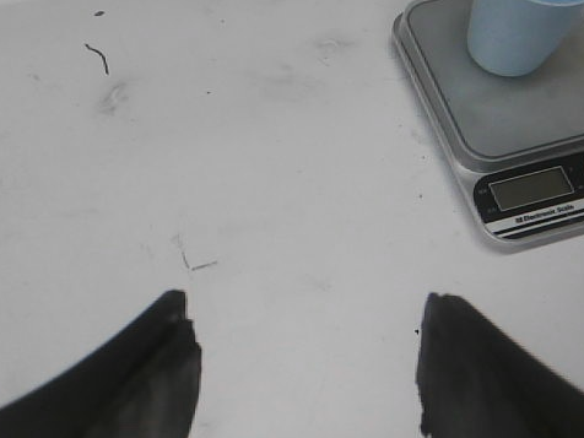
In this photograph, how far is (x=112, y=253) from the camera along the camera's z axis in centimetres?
40.0

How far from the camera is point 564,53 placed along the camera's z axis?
1.394 ft

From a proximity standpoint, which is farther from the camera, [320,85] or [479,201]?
[320,85]

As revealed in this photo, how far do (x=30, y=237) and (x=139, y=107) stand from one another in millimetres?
119

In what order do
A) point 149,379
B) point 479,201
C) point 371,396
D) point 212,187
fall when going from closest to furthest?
1. point 149,379
2. point 371,396
3. point 479,201
4. point 212,187

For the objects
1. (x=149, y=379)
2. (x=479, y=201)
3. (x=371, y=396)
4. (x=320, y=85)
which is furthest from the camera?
(x=320, y=85)

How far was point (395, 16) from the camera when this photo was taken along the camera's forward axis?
48.7 centimetres

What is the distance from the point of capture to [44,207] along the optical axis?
41.3 centimetres

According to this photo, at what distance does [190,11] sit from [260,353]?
0.282m

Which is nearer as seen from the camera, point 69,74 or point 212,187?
point 212,187

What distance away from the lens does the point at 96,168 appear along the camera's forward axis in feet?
1.398

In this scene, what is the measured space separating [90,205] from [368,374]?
0.215 metres

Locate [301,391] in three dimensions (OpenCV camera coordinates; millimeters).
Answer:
(6, 103, 364)

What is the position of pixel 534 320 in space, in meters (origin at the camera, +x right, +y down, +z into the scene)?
(0.154, 0.065, 0.382)

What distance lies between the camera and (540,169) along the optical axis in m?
0.402

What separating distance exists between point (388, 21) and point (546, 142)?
0.169 metres

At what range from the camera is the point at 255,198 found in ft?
1.369

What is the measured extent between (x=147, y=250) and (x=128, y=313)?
42 millimetres

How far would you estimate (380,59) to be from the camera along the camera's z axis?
46.8 centimetres

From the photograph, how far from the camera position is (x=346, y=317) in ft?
1.255

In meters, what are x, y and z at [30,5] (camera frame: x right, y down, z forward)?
(-0.209, -0.171, 0.487)

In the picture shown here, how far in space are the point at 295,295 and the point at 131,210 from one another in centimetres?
12.5

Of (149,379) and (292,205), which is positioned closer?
(149,379)
